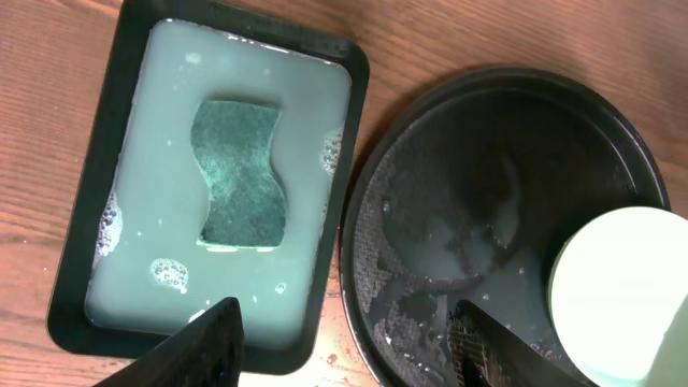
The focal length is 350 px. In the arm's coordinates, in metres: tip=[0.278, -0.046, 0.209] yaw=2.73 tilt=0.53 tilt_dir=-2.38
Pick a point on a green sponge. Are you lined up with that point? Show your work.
Green sponge: at (232, 128)
Going straight down, the gripper lands at: (290, 239)
Gap right in the image ≈ -0.049 m
Gap up in the image ≈ 0.092 m
Image right, in the arm's axes = (cos(yaw), sin(yaw)) = (cos(2.73), sin(2.73)) = (-0.916, 0.400)
Image up, in the arm's axes = (-sin(yaw), cos(yaw)) = (-0.400, -0.916)
Move = gap right · image right + gap up · image up = -0.049 · (-0.916, 0.400) + 0.092 · (-0.400, -0.916) = (0.008, -0.104) m
New position = tip + move = (0.278, -0.046) + (0.008, -0.104) = (0.286, -0.150) m
Length of the move = √(0.008² + (-0.104)²) = 0.104 m
Lined up (within 0.02 m)? 0.104 ≥ 0.02, so no
